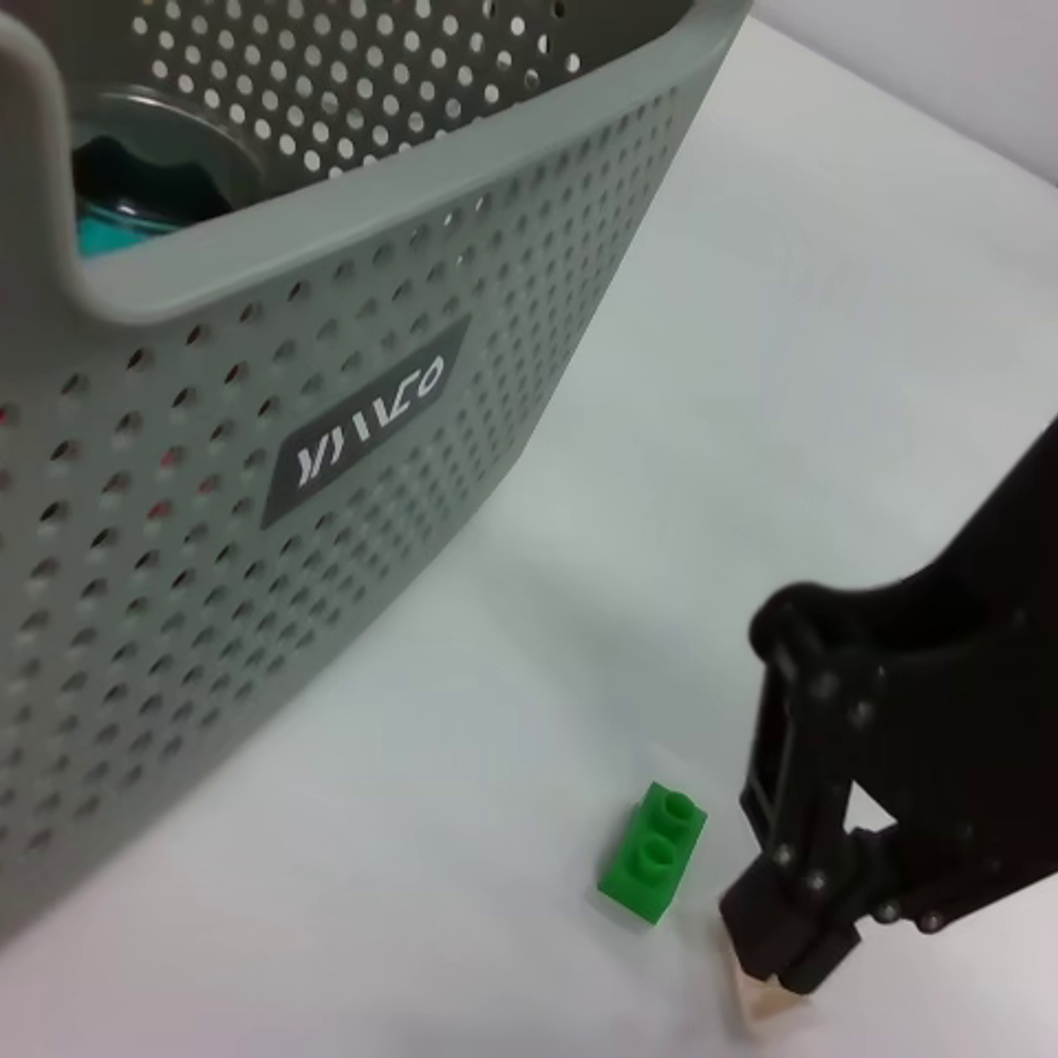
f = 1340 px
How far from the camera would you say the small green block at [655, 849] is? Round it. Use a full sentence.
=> The small green block at [655, 849] has a depth from the camera of 12 inches.
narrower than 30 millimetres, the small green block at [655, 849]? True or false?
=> True
